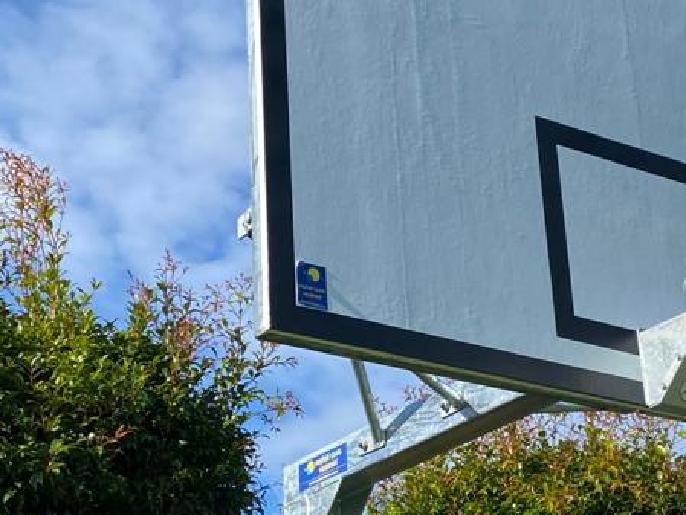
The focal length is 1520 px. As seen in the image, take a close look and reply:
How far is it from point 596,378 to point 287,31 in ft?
5.13

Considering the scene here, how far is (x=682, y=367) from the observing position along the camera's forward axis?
5.21 meters

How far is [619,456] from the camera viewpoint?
23.1ft

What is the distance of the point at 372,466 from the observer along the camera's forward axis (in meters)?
4.87

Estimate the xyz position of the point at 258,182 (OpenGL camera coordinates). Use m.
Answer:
(-0.26, 0.23, -4.77)

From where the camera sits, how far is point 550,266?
5.32 m

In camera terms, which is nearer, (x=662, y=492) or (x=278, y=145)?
(x=278, y=145)

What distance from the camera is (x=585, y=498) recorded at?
22.5ft

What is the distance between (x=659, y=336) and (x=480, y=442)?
2099 mm

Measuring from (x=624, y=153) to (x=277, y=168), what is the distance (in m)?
1.60

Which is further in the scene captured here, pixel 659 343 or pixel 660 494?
pixel 660 494

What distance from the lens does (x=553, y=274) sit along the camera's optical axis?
5315mm

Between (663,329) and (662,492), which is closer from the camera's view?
(663,329)

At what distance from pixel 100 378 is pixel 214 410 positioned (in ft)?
1.60

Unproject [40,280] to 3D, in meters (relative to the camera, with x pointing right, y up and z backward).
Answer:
(-1.09, -0.08, -5.55)

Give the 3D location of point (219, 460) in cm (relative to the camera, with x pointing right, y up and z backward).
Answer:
(-44, -72, -542)

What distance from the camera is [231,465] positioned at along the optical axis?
213 inches

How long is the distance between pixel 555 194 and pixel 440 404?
0.96m

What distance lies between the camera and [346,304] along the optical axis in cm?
473

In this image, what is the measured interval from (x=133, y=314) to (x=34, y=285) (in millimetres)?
370

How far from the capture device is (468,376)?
4879 millimetres
